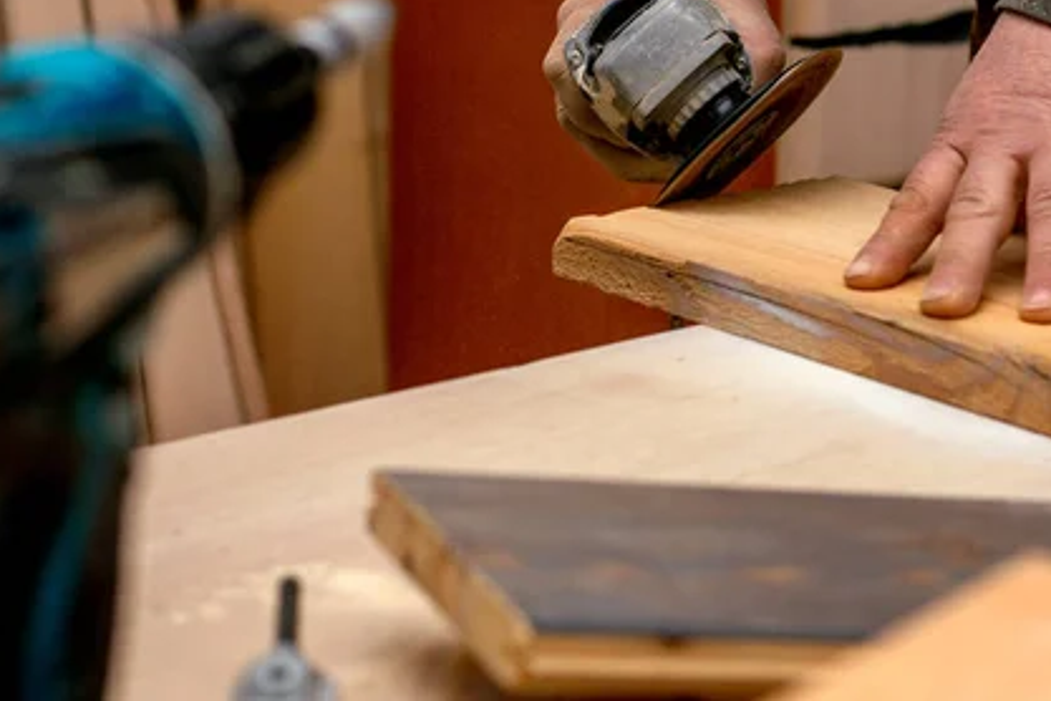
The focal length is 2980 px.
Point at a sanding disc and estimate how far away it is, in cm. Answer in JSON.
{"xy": [752, 129], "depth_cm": 153.0}
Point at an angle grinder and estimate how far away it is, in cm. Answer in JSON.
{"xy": [686, 84], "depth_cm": 150.3}
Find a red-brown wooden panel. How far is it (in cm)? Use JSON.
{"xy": [495, 94], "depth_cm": 233.8}
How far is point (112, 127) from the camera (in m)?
0.91
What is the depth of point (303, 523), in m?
1.16
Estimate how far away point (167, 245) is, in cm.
92.4
